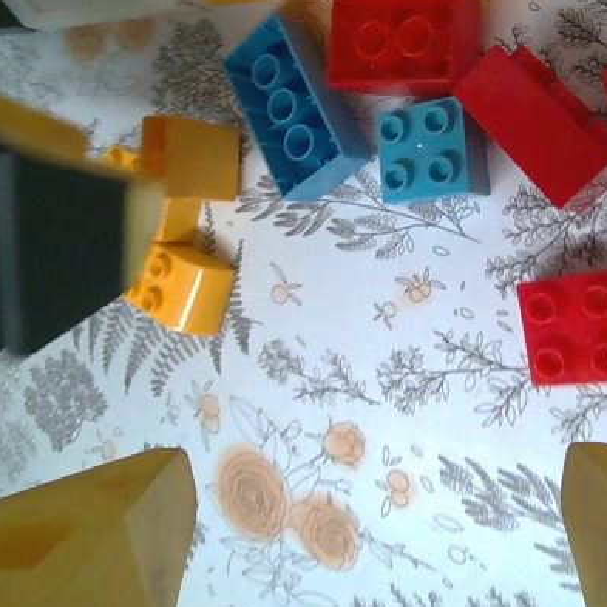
**In a mirror-image copy of this photo, is the orange lego at (183,289) to the left or right of the small red lego at (584,328)? Format: JSON**
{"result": "right"}

**If a robot told to pick up whichever of the orange lego at (183,289) or the small red lego at (584,328) is on the left grabbed the wrong one, which did it grab? Format: JSON**
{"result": "the small red lego"}

**If you slide a sheet of paper up over the printed photo from its bottom edge, which of the small red lego at (584,328) or the blue brick at (433,150) gets hidden first? Format: JSON**
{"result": "the small red lego"}

